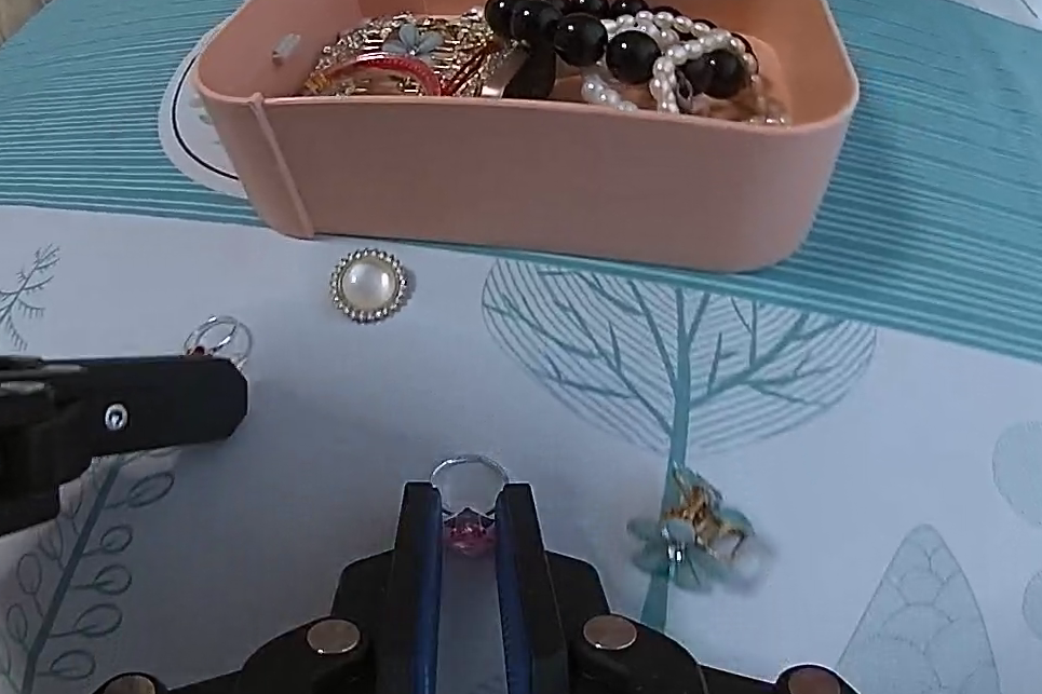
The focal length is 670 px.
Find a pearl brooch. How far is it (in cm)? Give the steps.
Pixel: (369, 285)
Edges: (330, 286), (407, 286)
Size in the image = 407 - 330 = 77 px
Actual size: about 2.2 cm
Distance from the camera = focal length * actual size / size in the image = 670 * 2.2 / 77 = 19.1 cm
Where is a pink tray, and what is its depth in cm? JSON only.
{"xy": [542, 177], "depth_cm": 16.3}
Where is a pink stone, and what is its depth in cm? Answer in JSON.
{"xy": [472, 528], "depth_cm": 13.4}
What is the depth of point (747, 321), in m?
0.165
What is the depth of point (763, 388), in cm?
15.3
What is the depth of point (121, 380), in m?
0.125
